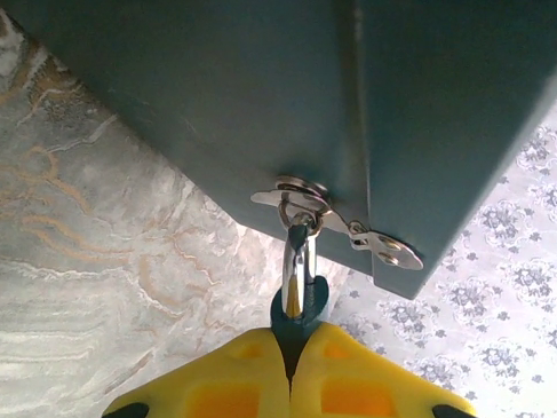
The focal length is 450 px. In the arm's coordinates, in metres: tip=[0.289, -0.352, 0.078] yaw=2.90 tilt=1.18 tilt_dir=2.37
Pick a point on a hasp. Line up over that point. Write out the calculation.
Hasp: at (305, 196)
Going straight down, the gripper lands at: (63, 245)
Error right in the picture ≈ 0.026 m
Error up in the picture ≈ 0.018 m
Picture right, in the arm's axes = (cos(yaw), sin(yaw)) = (cos(2.90), sin(2.90)) = (-0.971, 0.239)
Picture up, in the arm's axes = (-sin(yaw), cos(yaw)) = (-0.239, -0.971)
Move = error right * picture right + error up * picture up = 0.026 * (-0.971, 0.239) + 0.018 * (-0.239, -0.971) = (-0.030, -0.011) m
Goal = tip + move = (0.289, -0.352) + (-0.030, -0.011) = (0.259, -0.363) m
Distance to move = sqrt((-0.030)^2 + (-0.011)^2) = 0.032 m
Lined up to begin with (within 0.02 m)? 0.032 >= 0.02, so no
